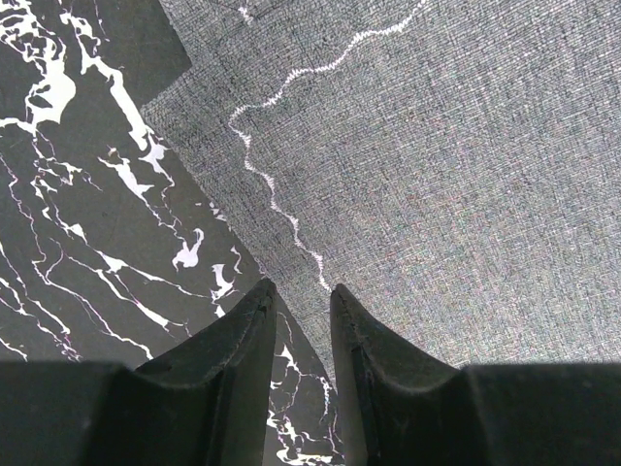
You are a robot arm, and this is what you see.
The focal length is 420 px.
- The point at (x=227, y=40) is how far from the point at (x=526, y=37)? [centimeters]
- Around 9.6cm, point to point.
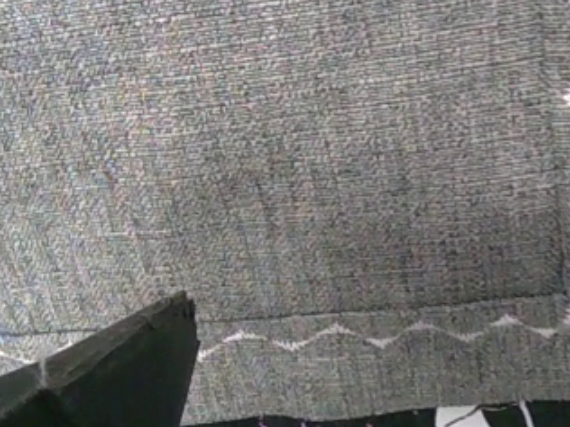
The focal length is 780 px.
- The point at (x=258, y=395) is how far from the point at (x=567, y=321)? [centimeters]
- Around 7.6cm, point to point.
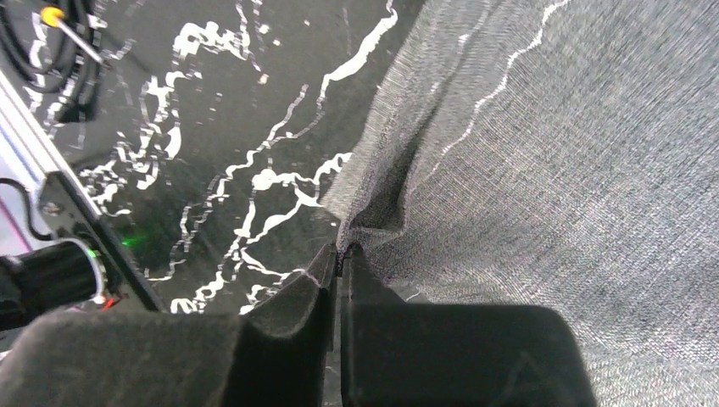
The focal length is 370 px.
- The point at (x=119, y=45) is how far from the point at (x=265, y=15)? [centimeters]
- Around 14.4cm, point to point.
